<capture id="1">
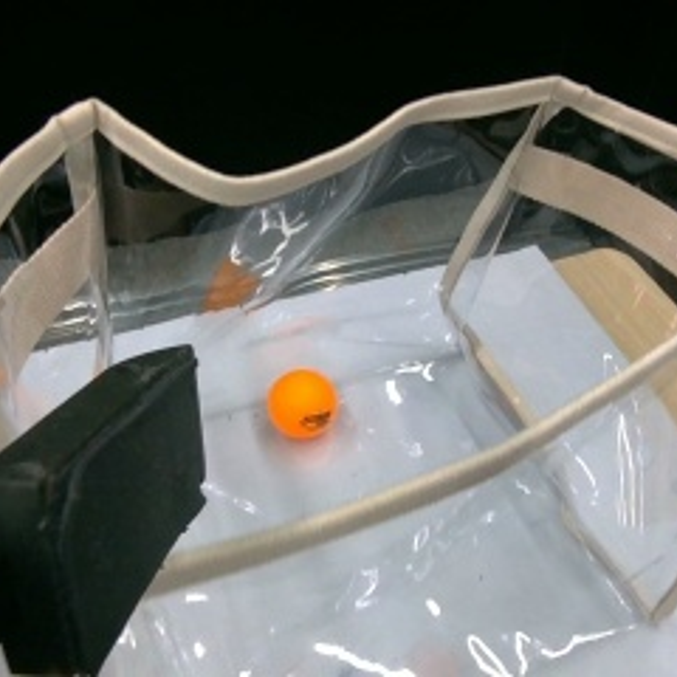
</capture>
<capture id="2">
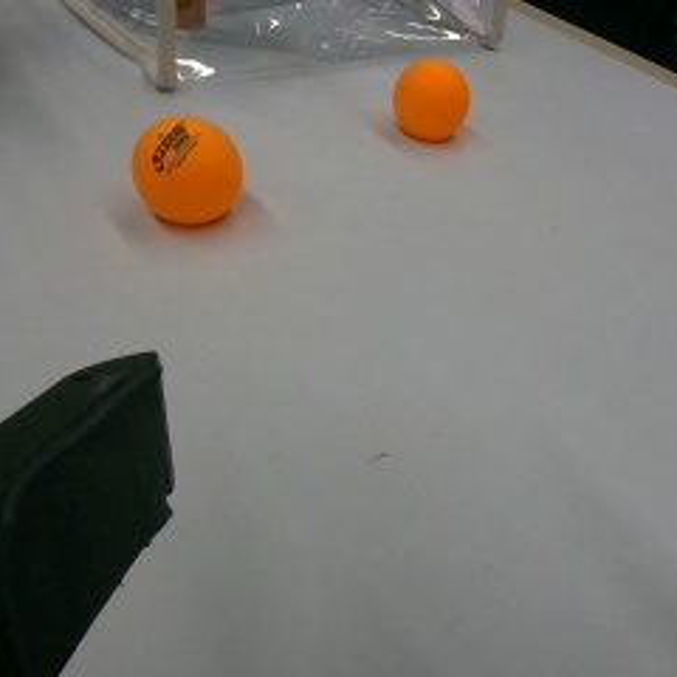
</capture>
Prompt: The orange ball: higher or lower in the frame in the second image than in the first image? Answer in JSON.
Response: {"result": "higher"}

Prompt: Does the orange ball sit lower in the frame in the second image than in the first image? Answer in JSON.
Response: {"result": "no"}

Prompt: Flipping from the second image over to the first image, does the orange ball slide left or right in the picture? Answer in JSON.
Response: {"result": "right"}

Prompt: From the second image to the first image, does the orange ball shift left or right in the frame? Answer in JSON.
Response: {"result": "right"}

